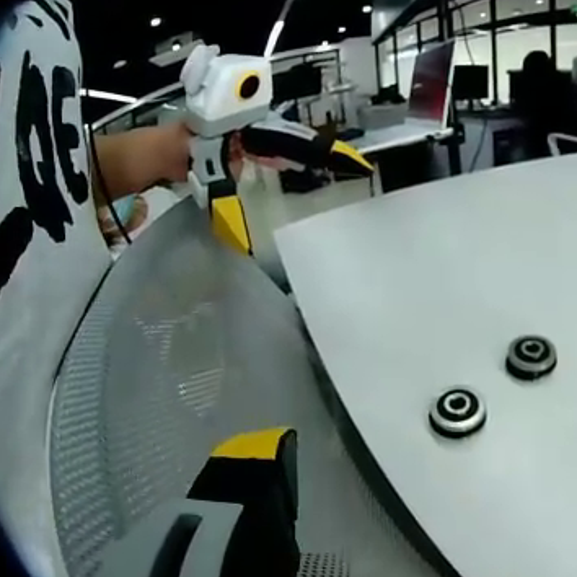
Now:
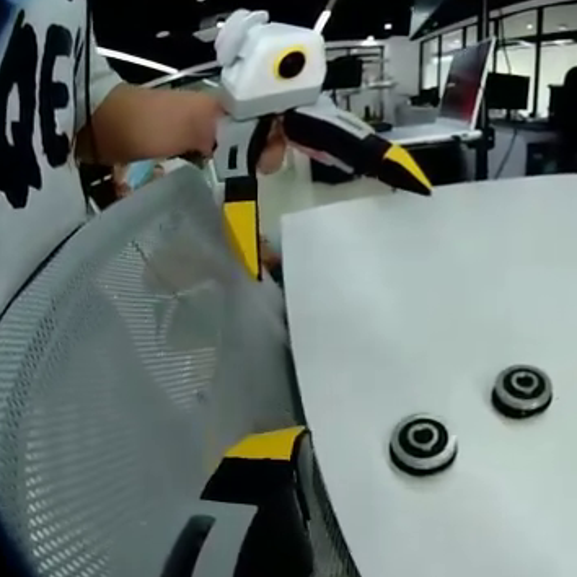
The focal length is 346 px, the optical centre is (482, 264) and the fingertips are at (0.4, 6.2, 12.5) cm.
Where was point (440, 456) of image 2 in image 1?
[474, 419]
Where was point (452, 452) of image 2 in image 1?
[483, 415]
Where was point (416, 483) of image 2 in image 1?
[455, 445]
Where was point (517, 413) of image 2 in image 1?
[529, 375]
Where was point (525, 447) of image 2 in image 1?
[541, 405]
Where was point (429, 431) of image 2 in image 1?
[462, 399]
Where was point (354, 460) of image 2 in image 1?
[398, 434]
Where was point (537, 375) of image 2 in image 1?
[542, 342]
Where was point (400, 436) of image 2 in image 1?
[437, 405]
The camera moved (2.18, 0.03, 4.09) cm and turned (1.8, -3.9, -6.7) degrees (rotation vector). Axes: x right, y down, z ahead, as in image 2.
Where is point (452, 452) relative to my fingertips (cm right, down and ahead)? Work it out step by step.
In image 1: (483, 415)
Lens distortion: too large to triangulate
Depth by eye ~ 19.0 cm
Right of the camera ~ -1.9 cm
Down from the camera ~ 11.6 cm
Offset = (right, down, depth) - fingertips = (-1.9, 11.6, 19.0) - (0.4, 6.2, 12.5) = (-2.3, 5.4, 6.5) cm
Would the fingertips close on that exact spot? no
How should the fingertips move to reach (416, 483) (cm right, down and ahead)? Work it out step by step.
In image 1: (455, 445)
Lens distortion: too large to triangulate
Depth by eye ~ 18.2 cm
Right of the camera ~ -4.1 cm
Down from the camera ~ 13.7 cm
Offset = (right, down, depth) - fingertips = (-4.1, 13.7, 18.2) - (0.4, 6.2, 12.5) = (-4.5, 7.5, 5.7) cm
Would the fingertips close on that exact spot? no
